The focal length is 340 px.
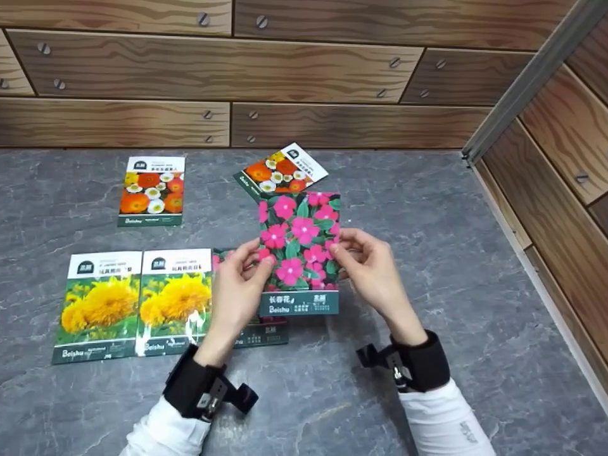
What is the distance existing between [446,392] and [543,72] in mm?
644

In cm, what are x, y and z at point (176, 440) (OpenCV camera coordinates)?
(-13.8, 23.0, 36.3)

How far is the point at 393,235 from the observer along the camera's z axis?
0.697 m

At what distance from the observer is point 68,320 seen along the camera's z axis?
485 mm

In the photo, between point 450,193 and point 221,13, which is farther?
point 450,193

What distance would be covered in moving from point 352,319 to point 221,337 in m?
0.256

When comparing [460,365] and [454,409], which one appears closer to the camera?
[454,409]

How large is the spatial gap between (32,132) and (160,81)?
30.1 centimetres

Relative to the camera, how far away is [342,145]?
0.813 m

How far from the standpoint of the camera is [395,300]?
0.444 metres

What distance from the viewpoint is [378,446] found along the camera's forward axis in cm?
49.3

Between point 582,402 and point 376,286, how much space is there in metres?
0.415

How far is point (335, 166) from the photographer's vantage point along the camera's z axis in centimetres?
76.7

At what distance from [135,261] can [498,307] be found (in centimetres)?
63.6

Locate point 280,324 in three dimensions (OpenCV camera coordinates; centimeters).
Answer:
(-3.9, 15.4, 55.0)

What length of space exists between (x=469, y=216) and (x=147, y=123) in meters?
0.697

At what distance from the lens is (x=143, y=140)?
2.302 ft

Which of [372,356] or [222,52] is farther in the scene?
[222,52]

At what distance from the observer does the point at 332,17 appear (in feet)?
1.867

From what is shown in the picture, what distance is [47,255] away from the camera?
0.533 metres

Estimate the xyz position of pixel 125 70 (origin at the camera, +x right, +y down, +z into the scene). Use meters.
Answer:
(-0.316, -0.279, 0.571)

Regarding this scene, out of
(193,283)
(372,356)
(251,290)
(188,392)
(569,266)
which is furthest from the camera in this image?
(569,266)

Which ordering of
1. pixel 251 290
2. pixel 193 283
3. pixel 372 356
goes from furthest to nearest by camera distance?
pixel 193 283 > pixel 372 356 > pixel 251 290
